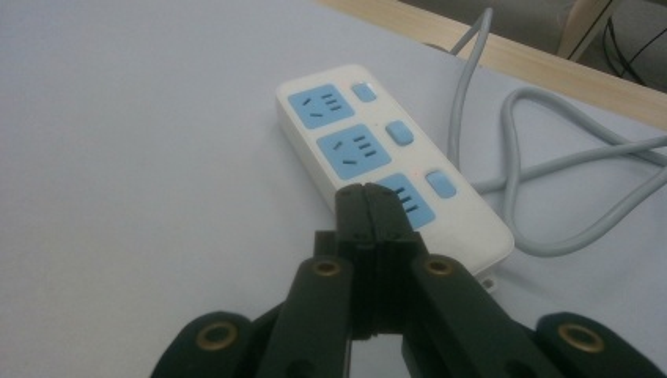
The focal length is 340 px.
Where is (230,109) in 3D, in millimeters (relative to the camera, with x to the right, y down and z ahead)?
(-77, -59, 255)

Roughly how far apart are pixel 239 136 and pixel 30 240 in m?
0.133

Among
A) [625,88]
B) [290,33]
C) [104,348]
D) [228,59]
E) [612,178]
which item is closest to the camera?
[104,348]

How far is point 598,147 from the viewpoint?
257 millimetres

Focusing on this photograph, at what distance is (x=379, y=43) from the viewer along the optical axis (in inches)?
12.36

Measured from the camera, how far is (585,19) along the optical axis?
1.356 metres

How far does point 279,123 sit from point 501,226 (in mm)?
161

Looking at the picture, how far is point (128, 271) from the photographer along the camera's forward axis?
0.183 m

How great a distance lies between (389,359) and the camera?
6.58 inches

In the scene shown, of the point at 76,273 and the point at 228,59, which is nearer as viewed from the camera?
the point at 76,273

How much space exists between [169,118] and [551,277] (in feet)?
0.883

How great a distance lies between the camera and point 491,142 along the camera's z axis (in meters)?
0.253

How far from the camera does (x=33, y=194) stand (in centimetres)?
20.5

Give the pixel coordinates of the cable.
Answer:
(519,118)

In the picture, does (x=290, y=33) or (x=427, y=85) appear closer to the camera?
(x=427, y=85)

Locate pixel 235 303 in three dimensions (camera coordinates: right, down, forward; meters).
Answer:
(-0.051, 0.060, 0.178)

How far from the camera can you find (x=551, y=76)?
0.340 metres

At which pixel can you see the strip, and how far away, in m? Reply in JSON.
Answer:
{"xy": [354, 148], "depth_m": 0.202}

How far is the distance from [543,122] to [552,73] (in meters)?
0.113
